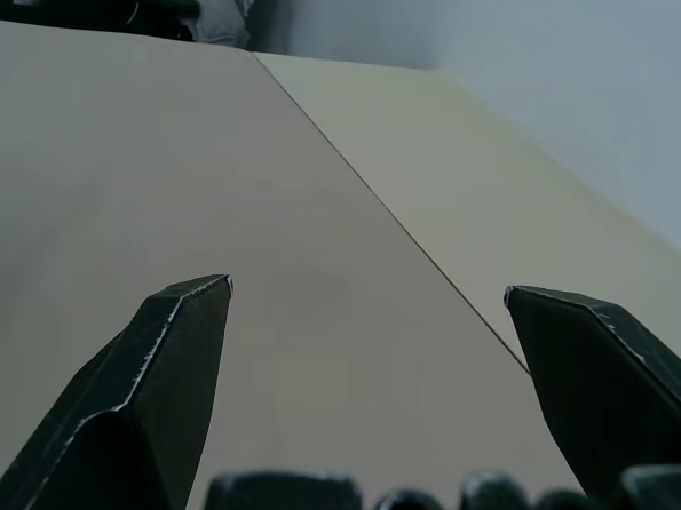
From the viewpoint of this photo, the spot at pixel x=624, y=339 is 6.6 cm away.
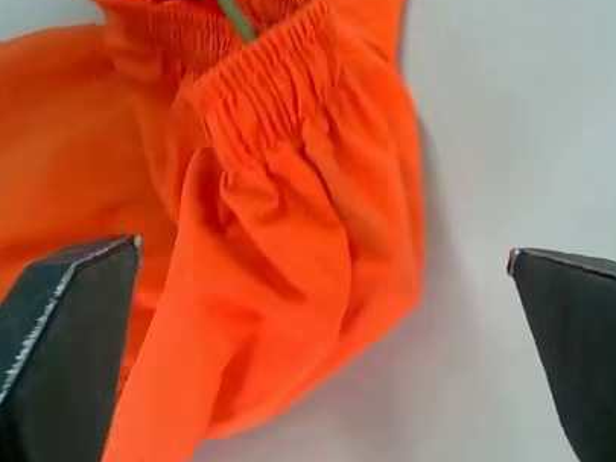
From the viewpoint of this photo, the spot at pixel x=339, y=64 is 20.5 cm away.
